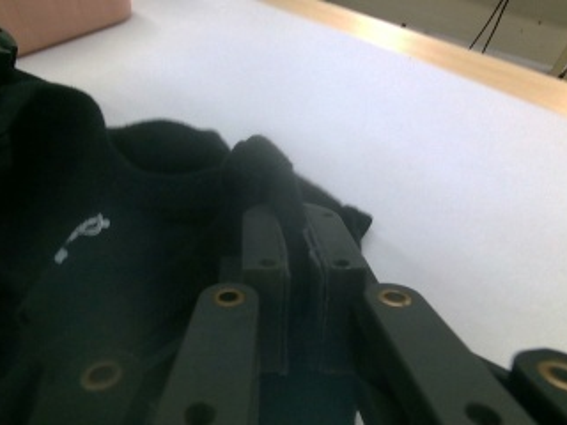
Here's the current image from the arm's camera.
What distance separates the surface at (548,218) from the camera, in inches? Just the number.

9.3

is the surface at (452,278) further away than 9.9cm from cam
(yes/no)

yes

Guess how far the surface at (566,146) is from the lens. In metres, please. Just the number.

0.283

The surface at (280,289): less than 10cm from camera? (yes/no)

yes

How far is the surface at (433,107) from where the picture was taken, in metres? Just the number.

0.309

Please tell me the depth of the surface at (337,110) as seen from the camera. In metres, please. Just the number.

0.299

